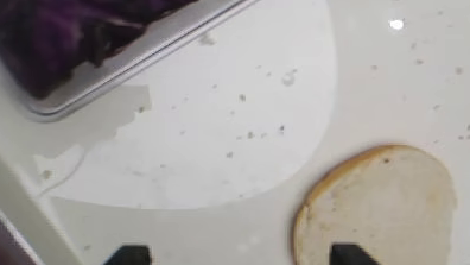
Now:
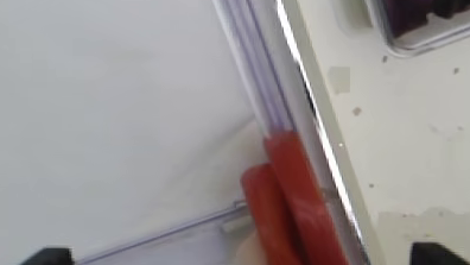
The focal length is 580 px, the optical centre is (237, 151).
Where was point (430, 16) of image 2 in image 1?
[77, 68]
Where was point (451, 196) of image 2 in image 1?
[173, 235]
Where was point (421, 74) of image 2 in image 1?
[105, 120]
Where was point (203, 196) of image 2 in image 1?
out of view
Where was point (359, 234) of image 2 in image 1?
out of view
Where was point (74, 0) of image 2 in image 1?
out of view
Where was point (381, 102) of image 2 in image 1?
[70, 159]
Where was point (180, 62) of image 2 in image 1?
out of view
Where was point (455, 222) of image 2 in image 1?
[184, 260]
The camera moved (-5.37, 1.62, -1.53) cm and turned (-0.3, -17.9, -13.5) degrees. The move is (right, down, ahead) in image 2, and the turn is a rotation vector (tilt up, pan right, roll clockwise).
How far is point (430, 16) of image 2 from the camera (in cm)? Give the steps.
In image 1: (77, 68)
Lens distortion: small
With the camera's turn undone = (77, 68) rotated by (0.3, 17.9, 13.5) degrees = (284, 54)
Parallax in x = 284 - 430 = -146 px
Pixels from centre = 284 - 237 = 47 px
Depth = (focal length × move right - pixels from centre × move ahead) / parallax = (580 × (-5.37) - 47 × (-1.53)) / (-146) = (-3114.6 - (-71.91)) / (-146) = -3042.69 / (-146) = 20.8 cm
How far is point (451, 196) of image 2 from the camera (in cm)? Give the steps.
In image 1: (173, 235)
Lens distortion: small
With the camera's turn undone = (173, 235) rotated by (0.3, 17.9, 13.5) degrees = (336, 237)
Parallax in x = 336 - 451 = -115 px
Pixels from centre = 336 - 237 = 99 px
Depth = (focal length × move right - pixels from centre × move ahead) / parallax = (580 × (-5.37) - 99 × (-1.53)) / (-115) = (-3114.6 - (-151.47)) / (-115) = -2963.13 / (-115) = 25.8 cm
